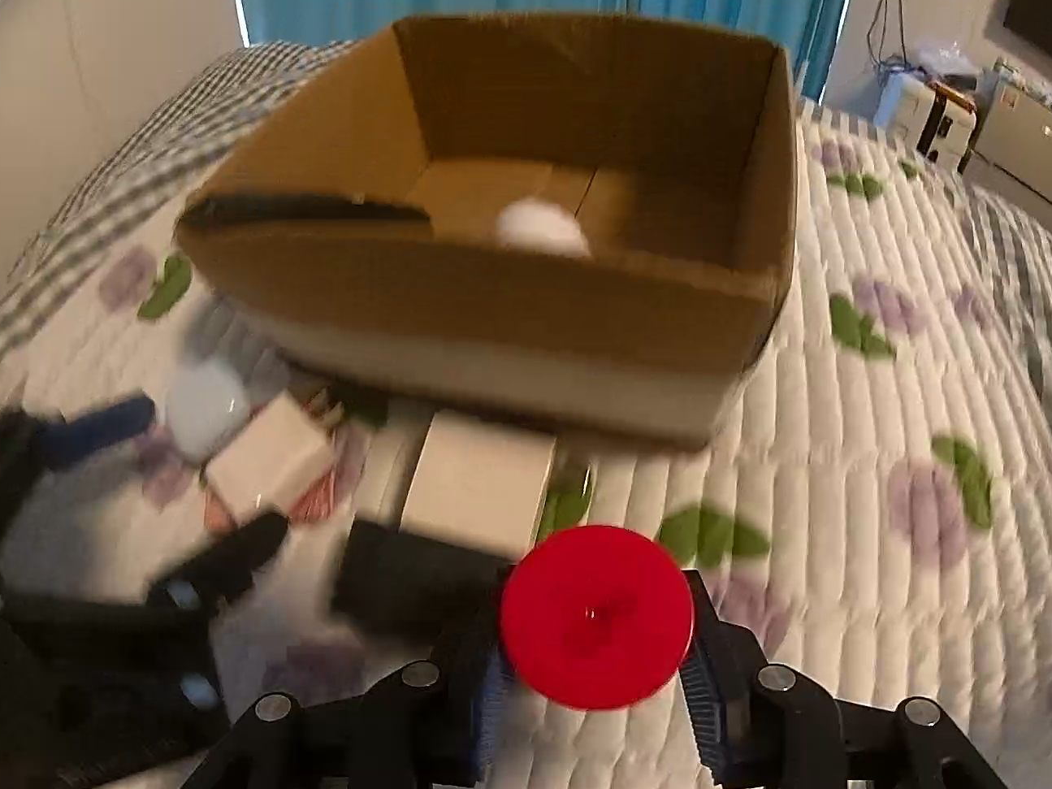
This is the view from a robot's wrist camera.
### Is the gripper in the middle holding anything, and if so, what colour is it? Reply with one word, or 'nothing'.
Red

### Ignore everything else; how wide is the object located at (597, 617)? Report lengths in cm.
The breadth of the object located at (597, 617) is about 3.5 centimetres.

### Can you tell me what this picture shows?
A gripper is working over a floral quilted cover, with an open box in front of it and several small objects lying nearby.

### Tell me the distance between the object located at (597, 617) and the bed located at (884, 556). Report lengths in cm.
The direct distance between the object located at (597, 617) and the bed located at (884, 556) works out to 13.5 centimetres.

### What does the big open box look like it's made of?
Brown cardboard

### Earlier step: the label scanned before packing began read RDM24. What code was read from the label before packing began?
RDM24

